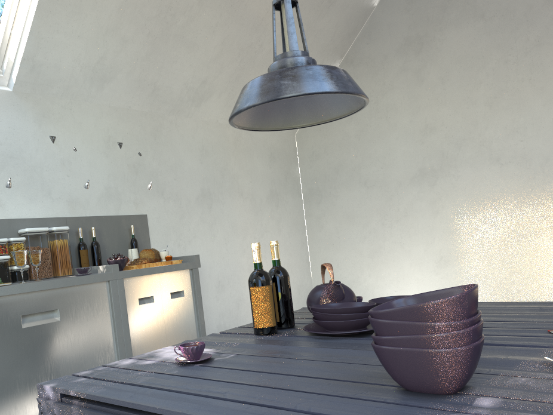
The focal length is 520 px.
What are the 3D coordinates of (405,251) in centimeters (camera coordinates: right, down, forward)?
(131, 46, 554)

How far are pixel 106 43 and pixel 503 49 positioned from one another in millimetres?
3442

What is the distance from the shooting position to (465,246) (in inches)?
205

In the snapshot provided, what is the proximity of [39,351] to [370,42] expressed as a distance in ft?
14.8

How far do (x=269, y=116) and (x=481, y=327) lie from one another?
40.7 inches

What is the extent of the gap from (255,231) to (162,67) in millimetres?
1947

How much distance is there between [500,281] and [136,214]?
335 cm

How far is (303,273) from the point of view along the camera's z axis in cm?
607

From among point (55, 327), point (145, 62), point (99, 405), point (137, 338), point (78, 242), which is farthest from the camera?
point (145, 62)

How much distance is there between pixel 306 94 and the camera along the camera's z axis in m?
1.46

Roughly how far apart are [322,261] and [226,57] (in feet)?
8.46

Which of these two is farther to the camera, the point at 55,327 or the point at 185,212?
the point at 185,212

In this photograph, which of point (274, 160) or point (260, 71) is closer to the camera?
point (260, 71)

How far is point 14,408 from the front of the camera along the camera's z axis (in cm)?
265

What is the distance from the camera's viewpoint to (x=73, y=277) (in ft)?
10.00

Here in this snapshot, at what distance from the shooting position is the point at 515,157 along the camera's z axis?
195 inches

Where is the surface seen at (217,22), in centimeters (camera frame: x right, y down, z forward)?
(-48, -150, 439)

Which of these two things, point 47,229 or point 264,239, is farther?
point 264,239

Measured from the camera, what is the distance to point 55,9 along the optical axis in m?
3.38

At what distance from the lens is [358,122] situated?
5.85 metres

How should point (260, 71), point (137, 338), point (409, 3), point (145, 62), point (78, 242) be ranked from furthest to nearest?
point (409, 3), point (260, 71), point (145, 62), point (78, 242), point (137, 338)

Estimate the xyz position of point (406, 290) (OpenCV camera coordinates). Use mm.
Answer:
(1327, 866, 5540)

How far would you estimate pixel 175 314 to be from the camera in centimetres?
370
